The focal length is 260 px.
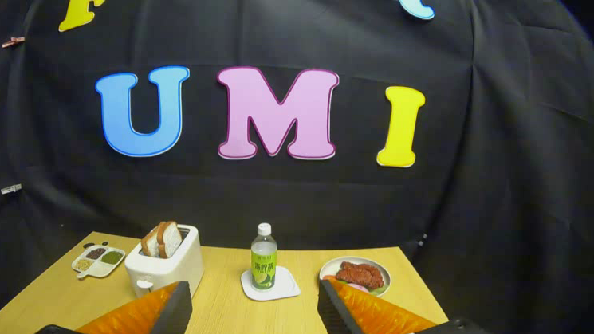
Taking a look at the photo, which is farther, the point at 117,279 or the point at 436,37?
the point at 436,37

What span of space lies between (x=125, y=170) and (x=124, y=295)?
17.98 inches

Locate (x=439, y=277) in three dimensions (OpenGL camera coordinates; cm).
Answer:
(66.6, -54.3, -94.9)

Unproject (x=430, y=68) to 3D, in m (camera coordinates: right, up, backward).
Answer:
(0.482, 0.399, -0.776)

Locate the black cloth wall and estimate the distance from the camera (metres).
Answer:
[249,196], 0.804 metres

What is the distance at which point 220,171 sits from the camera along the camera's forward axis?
0.768 meters

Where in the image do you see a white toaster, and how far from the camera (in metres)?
(166,261), 0.450 metres

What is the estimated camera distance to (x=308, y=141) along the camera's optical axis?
0.780 m

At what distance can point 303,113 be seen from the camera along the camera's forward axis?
2.475 feet

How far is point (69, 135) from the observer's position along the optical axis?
646mm

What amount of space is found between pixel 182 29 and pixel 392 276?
1036 mm

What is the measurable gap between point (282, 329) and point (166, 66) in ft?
2.771

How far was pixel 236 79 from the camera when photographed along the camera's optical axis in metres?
0.697

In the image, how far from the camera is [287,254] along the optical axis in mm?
794

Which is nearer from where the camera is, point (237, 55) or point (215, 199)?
point (237, 55)

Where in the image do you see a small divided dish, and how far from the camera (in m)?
[98, 260], 0.588 m

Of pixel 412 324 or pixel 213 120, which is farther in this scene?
pixel 213 120

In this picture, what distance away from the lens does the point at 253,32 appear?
666mm

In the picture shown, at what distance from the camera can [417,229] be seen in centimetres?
96.5

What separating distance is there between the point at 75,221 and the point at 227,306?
0.780 metres

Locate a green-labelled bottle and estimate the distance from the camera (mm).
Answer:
(263, 266), 555 mm
